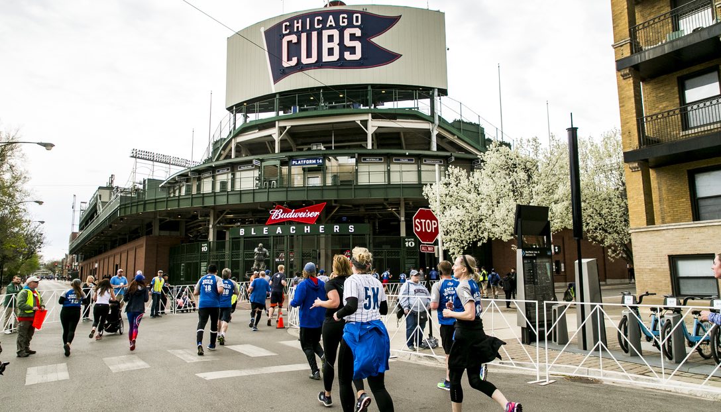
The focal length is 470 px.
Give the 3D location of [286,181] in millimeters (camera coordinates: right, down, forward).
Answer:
(-5395, -1814, 34406)

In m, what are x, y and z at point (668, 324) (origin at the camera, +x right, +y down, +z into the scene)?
(5.58, 2.16, 8.55)

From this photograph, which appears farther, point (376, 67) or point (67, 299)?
point (376, 67)

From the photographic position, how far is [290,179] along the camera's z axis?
112 feet

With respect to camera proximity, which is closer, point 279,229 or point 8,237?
point 279,229

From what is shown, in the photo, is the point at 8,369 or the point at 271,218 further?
the point at 271,218

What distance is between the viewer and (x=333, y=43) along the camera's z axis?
38344 millimetres

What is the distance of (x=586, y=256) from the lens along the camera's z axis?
41.8 meters

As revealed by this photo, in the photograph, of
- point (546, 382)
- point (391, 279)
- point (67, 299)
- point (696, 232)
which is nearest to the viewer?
point (546, 382)

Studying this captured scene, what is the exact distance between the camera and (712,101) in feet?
52.9

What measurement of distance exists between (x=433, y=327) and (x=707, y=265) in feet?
30.9

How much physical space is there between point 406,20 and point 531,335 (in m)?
33.9

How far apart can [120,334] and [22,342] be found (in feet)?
12.7

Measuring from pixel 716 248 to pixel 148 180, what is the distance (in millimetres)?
49182

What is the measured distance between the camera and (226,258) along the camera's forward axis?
34219mm

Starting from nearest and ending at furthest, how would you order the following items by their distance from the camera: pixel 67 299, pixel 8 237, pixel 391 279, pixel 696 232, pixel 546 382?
pixel 546 382
pixel 67 299
pixel 696 232
pixel 391 279
pixel 8 237

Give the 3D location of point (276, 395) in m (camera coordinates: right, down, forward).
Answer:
(-1.15, 2.61, 6.47)

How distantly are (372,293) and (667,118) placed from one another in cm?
1696

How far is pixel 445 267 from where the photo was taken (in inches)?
317

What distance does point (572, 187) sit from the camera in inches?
411

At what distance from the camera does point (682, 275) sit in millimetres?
15977

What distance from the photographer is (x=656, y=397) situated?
6.49 meters

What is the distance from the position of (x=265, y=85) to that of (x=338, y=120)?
850 centimetres
